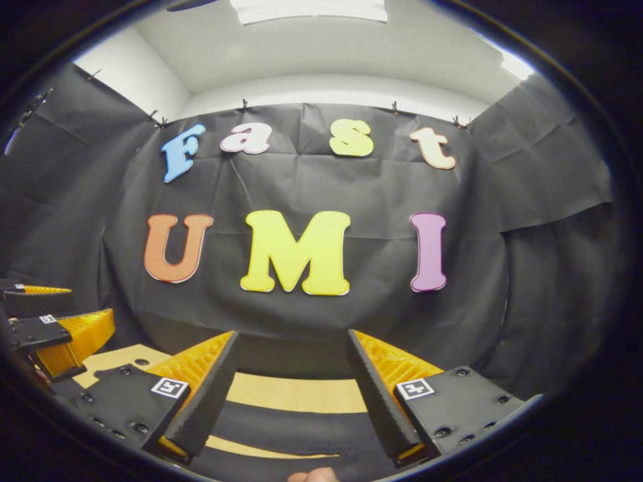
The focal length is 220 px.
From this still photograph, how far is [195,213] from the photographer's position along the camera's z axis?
26.96 inches

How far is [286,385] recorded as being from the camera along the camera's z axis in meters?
0.534

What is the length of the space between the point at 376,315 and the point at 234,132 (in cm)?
101.8

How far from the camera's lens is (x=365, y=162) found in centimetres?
76.6

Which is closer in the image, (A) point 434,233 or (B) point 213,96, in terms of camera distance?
(A) point 434,233

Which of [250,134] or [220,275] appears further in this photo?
[250,134]

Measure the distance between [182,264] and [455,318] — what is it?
41.08 inches

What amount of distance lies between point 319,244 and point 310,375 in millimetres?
507

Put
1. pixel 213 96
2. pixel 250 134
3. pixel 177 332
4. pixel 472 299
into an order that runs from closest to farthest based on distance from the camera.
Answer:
pixel 177 332 < pixel 472 299 < pixel 250 134 < pixel 213 96

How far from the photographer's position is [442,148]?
2.607ft

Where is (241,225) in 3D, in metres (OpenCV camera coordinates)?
(-0.270, -0.059, 0.690)

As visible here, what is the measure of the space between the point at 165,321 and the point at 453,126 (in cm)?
169.4

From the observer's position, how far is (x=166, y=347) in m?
0.551

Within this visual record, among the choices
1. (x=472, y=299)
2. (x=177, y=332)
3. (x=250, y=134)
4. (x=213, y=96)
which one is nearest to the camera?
(x=177, y=332)

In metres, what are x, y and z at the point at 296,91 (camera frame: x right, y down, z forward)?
(-0.173, -1.570, 1.516)

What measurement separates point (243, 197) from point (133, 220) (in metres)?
0.513

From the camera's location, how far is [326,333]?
60.5 centimetres

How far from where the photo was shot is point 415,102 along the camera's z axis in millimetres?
1362

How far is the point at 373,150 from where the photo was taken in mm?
785

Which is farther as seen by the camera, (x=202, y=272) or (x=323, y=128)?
(x=323, y=128)

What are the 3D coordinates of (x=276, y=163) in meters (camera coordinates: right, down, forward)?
(-0.165, -0.340, 0.758)

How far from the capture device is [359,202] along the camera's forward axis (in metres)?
0.711

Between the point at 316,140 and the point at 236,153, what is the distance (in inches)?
13.29
